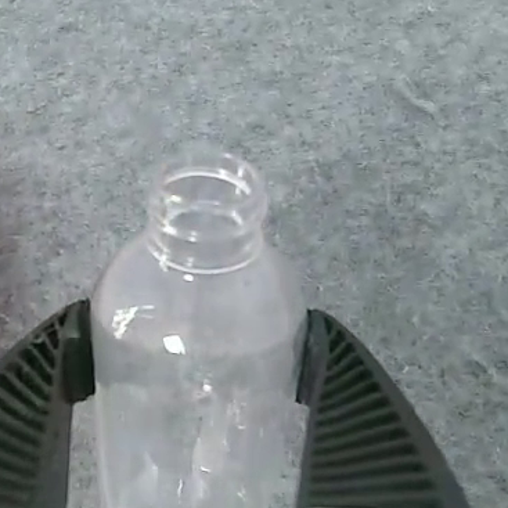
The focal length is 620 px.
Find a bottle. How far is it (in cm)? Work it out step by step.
Pixel: (200, 310)
Opposite edges: (94, 355), (298, 355)
Size in pixels = 298 - 94 = 204 px
Physical size ≈ 4.2 cm
Depth = focal length * physical size / size in pixels = 620 * 4.2 / 204 = 12.8 cm
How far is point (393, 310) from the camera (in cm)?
24.8
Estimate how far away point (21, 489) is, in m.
0.087
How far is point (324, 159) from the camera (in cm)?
28.2
